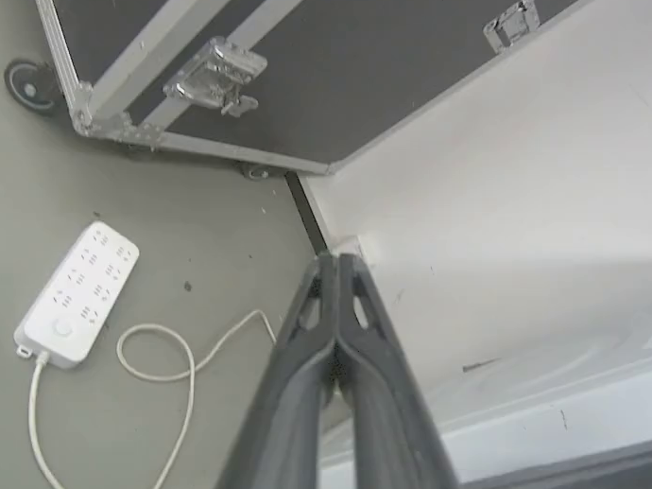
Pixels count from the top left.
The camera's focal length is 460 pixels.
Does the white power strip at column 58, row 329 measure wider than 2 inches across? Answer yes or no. yes
